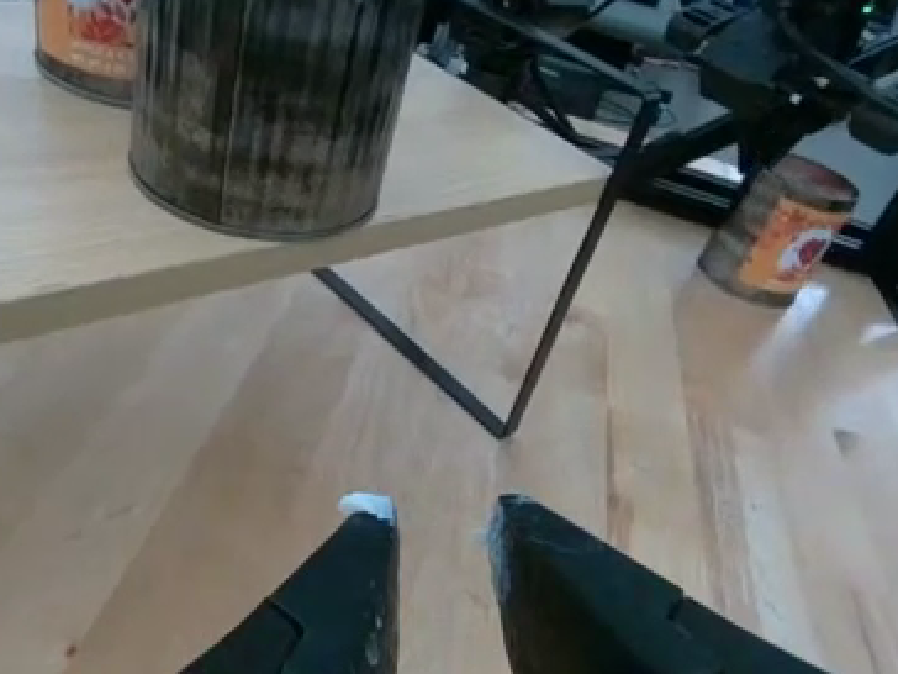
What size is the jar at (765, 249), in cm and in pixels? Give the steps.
Physical size ≈ 10.4 cm
Endpoints: (736, 294), (820, 166)
Size in the image = √((820 − 736)² + (294 − 166)²) = 153 px
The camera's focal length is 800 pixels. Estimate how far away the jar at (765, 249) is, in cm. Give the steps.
Distance = focal length × physical size / size in the image = 800 × 10.4 / 153 = 54.4 cm
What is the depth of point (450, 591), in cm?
32.2
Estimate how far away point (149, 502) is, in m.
0.33
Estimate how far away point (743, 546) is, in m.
0.38
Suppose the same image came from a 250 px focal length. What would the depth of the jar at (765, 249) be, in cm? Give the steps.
Distance = focal length × physical size / size in the image = 250 × 10.4 / 153 = 17.0 cm
